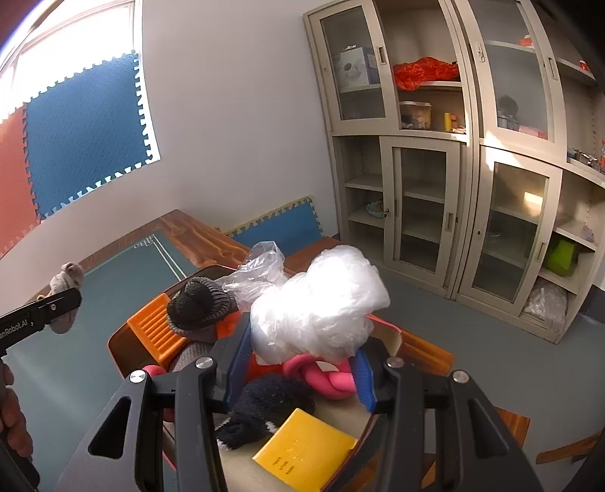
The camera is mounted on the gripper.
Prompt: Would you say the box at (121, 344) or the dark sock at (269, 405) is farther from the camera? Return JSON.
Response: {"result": "box"}

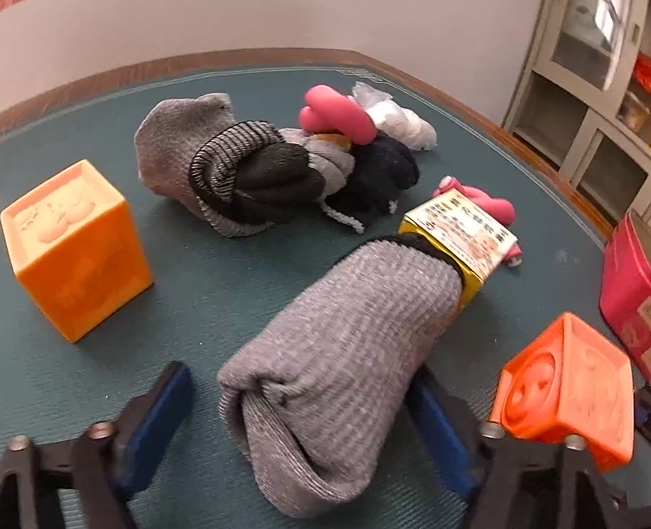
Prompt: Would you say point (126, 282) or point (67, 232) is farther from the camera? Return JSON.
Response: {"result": "point (126, 282)"}

